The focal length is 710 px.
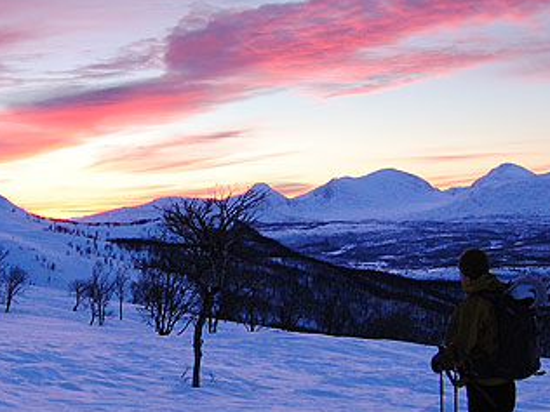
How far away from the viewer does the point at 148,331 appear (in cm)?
5072

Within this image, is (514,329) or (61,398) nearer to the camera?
(514,329)

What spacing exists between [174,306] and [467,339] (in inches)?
1487

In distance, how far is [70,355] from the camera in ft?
66.5

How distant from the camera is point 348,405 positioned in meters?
15.1

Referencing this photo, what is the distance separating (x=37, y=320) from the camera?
5264 cm

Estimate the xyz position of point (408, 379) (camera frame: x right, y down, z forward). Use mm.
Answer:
(3438, 4714, 19947)

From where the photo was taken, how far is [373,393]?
17330 millimetres

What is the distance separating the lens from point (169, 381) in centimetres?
1751

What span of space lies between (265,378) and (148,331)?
32.5 metres

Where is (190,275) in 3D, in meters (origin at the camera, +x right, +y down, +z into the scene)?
(-2.42, 1.97, 19.61)

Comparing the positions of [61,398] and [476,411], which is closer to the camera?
[476,411]

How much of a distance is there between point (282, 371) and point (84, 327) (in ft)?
98.1

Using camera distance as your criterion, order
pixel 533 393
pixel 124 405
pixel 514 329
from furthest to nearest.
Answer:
pixel 533 393 > pixel 124 405 > pixel 514 329

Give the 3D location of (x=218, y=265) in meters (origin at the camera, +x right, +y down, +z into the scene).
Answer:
(-1.66, 1.69, 19.80)

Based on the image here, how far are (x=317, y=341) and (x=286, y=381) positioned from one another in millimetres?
11699

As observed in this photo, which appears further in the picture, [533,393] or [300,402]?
[533,393]

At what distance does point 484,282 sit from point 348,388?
1211cm

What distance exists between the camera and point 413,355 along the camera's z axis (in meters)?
27.7

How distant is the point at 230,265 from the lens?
2046cm

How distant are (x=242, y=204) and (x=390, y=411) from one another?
783cm

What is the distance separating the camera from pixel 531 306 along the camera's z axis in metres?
6.52

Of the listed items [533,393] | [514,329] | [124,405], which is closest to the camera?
[514,329]
